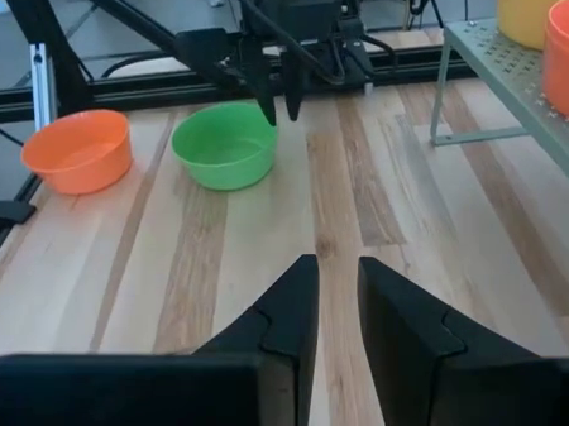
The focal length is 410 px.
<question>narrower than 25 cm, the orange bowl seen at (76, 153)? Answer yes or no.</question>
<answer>yes</answer>
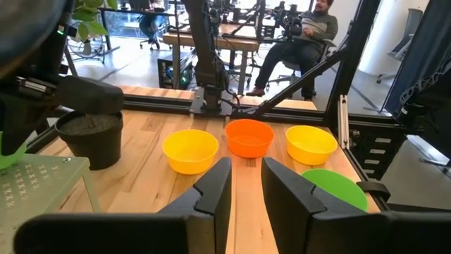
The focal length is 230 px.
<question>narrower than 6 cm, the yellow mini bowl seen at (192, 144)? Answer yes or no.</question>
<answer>no</answer>
